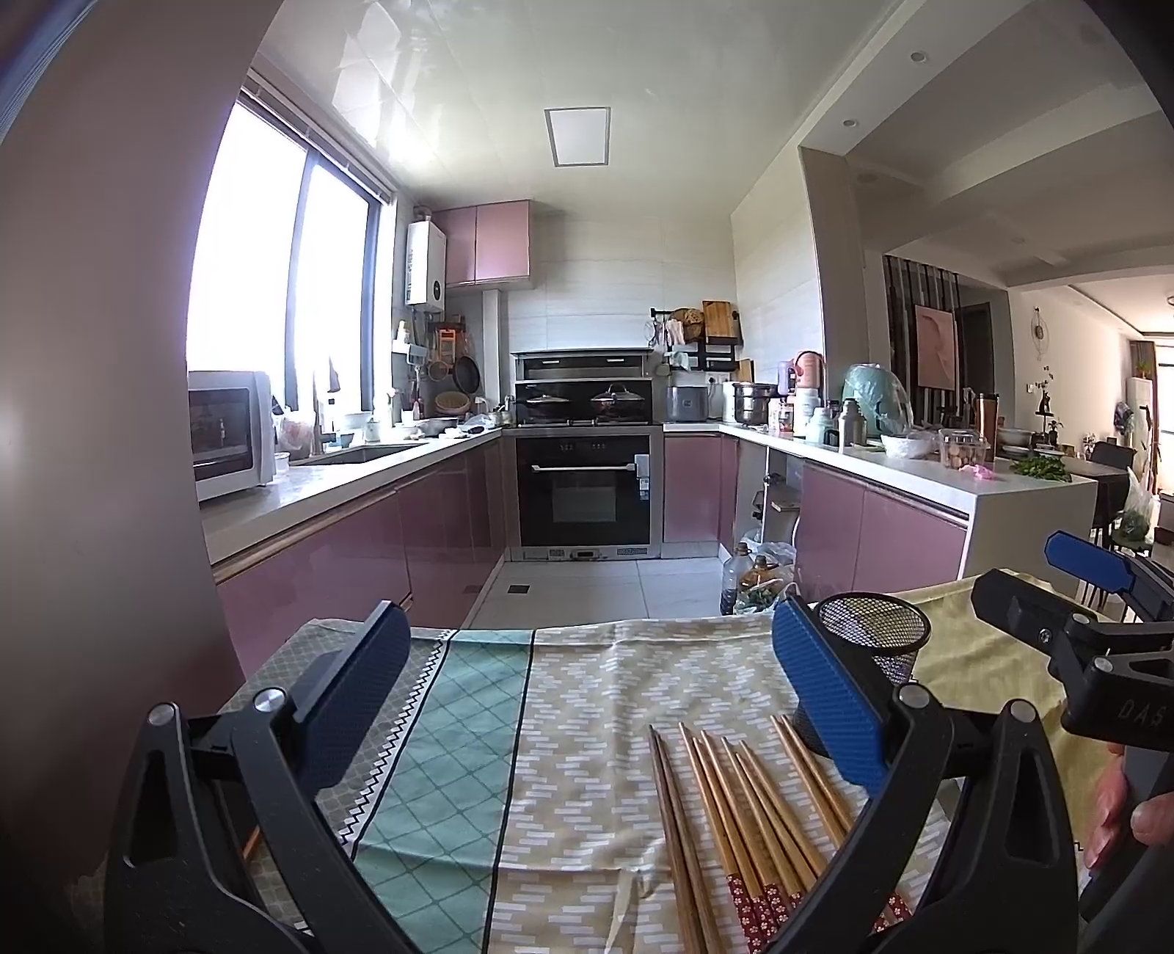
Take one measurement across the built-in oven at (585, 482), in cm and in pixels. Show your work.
Physical span ~ 77.5 cm
Edge pixels: (584, 426), (587, 558)
Span in the image = sqrt((587 - 584)**2 + (558 - 426)**2) = 132 px
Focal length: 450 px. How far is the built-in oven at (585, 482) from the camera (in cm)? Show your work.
Distance = focal length * physical span / span in the image = 450 * 77.5 / 132 = 264.2 cm
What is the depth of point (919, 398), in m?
3.05
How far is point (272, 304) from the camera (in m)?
1.36
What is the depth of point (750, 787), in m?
0.22
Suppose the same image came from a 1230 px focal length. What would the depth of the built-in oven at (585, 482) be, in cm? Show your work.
Distance = focal length * physical span / span in the image = 1230 * 77.5 / 132 = 722.2 cm
